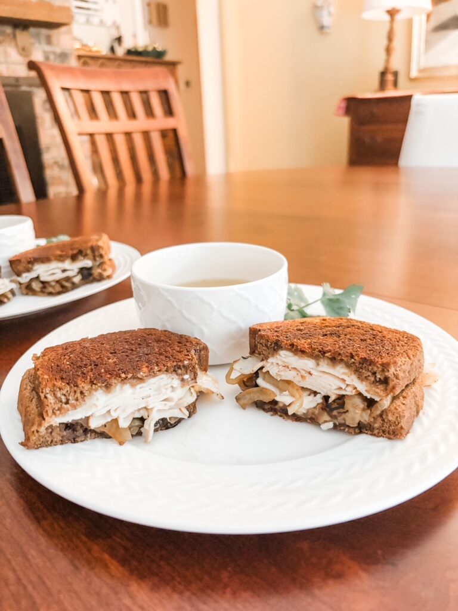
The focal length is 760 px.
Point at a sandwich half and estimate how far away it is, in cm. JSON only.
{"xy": [113, 387], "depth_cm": 40.8}
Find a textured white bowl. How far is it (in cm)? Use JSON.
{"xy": [211, 302], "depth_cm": 46.8}
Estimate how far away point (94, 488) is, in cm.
35.5
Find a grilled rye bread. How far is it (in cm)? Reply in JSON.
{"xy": [334, 374], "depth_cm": 41.9}
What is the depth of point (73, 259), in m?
0.638
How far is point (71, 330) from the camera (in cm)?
52.9
